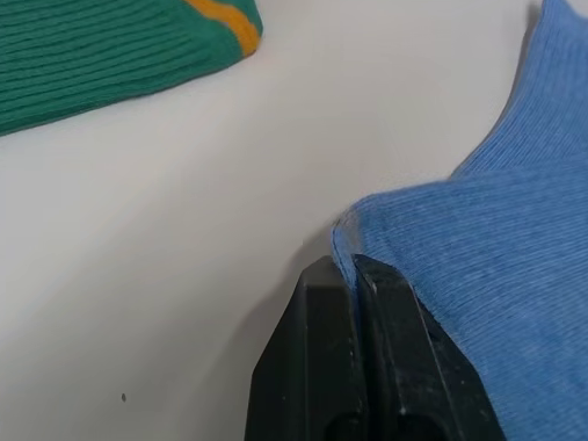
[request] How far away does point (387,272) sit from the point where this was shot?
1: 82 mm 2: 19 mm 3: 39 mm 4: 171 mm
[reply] 1
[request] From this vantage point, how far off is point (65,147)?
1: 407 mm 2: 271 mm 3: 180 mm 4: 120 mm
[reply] 4
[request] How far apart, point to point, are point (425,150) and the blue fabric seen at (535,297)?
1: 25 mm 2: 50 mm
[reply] 2
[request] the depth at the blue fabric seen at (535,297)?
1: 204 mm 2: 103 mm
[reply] 2
